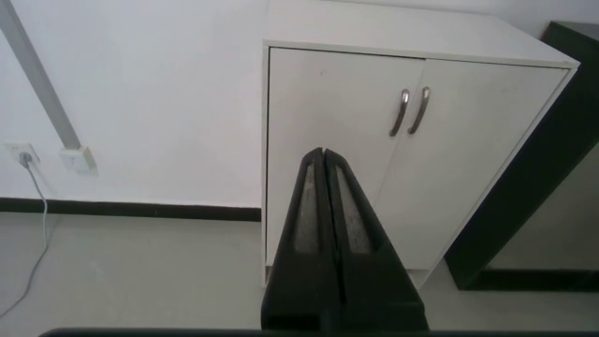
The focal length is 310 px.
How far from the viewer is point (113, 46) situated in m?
0.702

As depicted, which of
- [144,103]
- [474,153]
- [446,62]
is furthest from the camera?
[144,103]

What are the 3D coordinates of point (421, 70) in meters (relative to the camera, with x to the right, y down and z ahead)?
(0.191, -0.154, 0.470)

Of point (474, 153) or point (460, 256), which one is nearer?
point (474, 153)

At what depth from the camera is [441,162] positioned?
60.5 cm

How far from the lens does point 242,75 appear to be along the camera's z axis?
0.752m

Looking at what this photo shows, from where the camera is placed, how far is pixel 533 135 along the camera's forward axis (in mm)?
719

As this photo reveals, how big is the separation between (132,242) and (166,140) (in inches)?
15.08

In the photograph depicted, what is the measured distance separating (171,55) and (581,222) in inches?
43.21

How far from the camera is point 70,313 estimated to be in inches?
33.20

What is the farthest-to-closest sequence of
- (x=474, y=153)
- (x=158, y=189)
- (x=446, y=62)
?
(x=158, y=189) > (x=474, y=153) > (x=446, y=62)

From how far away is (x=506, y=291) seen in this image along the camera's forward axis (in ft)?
3.301

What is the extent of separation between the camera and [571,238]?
2.711 ft

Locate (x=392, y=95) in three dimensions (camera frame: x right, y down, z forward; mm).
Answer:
(154, -121, 494)

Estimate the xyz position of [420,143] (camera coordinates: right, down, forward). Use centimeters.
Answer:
(23.0, -5.1, 57.0)

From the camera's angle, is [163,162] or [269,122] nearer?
[269,122]

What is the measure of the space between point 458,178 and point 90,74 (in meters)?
0.880

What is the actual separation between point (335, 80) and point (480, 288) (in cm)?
91.4

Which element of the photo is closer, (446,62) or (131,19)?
(446,62)

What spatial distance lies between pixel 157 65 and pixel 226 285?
64.3 cm

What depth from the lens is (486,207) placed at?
867 mm

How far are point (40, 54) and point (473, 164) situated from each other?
3.240 ft

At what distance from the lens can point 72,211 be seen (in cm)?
104.7
